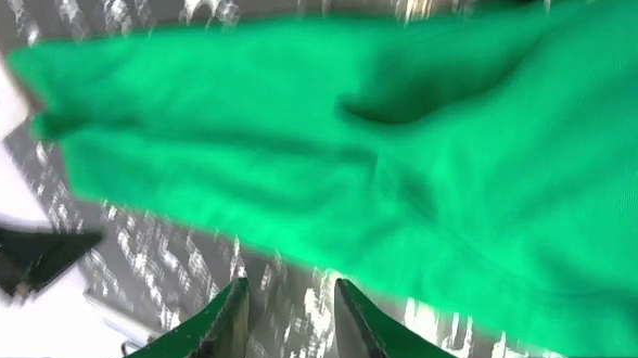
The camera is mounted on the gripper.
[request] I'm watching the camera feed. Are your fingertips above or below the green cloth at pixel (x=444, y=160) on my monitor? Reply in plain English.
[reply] The fingertips appear below the green cloth at pixel (x=444, y=160) in the photo.
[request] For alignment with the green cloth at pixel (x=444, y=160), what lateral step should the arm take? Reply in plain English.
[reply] The left/right gap between the gripper fingers and the green cloth at pixel (x=444, y=160) measures 8.6 cm right.
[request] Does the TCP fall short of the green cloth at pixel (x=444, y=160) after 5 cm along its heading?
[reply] yes
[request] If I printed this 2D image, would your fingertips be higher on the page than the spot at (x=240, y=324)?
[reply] Yes.
